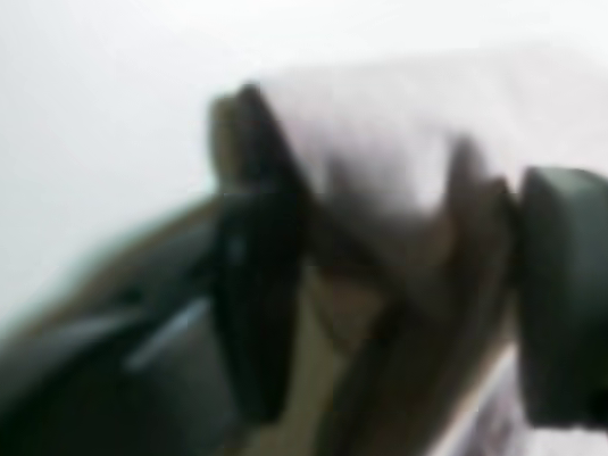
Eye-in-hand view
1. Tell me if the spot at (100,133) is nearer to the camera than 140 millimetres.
Yes
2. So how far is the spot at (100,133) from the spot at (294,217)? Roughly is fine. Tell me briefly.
About 34 millimetres.
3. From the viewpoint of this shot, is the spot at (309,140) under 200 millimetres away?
Yes
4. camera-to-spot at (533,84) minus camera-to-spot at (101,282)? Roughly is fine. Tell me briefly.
The spot at (533,84) sits 56 millimetres further back.
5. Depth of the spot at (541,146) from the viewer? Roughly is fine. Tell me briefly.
160 millimetres.
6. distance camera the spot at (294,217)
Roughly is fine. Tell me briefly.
113 millimetres.
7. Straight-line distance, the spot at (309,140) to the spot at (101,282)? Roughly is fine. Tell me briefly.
I'd say 42 millimetres.
